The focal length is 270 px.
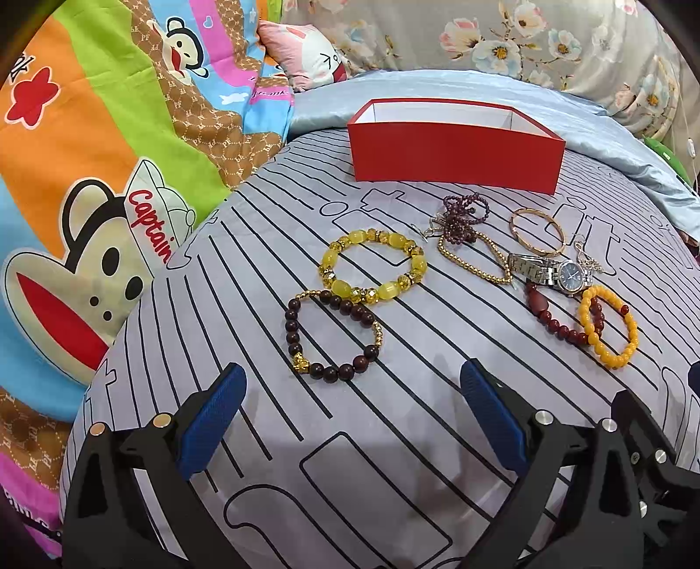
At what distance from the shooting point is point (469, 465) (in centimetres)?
9.2

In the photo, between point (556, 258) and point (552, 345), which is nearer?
point (552, 345)

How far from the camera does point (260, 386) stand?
0.442ft

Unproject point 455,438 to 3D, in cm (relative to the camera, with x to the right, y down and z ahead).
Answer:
(4.8, 7.1, 10.3)

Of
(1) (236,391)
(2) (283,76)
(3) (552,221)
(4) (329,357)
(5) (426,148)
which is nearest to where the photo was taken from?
(1) (236,391)

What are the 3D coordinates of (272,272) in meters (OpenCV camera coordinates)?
(-0.058, -0.009, 0.193)

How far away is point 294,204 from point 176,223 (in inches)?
5.41

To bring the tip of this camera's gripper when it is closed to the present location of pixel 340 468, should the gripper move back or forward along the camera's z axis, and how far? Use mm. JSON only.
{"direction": "back", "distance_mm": 29}

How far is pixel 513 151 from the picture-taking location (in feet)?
0.671

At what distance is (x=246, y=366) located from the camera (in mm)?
144

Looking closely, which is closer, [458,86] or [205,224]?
[205,224]

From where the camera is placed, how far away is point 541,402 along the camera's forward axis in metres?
0.103

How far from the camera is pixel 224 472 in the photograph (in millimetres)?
100

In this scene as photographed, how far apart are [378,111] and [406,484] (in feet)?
1.464

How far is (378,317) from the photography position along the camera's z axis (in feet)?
0.516

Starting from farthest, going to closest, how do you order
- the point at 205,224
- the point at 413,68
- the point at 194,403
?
the point at 413,68
the point at 205,224
the point at 194,403

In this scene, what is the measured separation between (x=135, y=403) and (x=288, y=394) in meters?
0.116

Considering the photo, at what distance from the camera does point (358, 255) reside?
19.4cm

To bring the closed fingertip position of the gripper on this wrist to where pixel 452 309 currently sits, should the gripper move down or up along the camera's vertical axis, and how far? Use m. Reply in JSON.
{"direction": "up", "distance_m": 0.020}

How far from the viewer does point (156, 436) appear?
5.4 cm

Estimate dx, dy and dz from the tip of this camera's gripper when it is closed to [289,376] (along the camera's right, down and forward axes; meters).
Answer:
(-0.033, 0.015, 0.007)

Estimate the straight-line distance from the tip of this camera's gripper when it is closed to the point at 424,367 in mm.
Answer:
39

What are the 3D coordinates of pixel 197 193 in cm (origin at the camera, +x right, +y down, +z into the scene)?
(-18.5, -11.0, 27.5)

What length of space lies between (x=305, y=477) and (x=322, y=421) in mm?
30

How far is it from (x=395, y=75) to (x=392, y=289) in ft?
3.404

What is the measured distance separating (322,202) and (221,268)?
0.372 ft

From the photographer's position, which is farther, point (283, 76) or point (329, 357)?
point (283, 76)
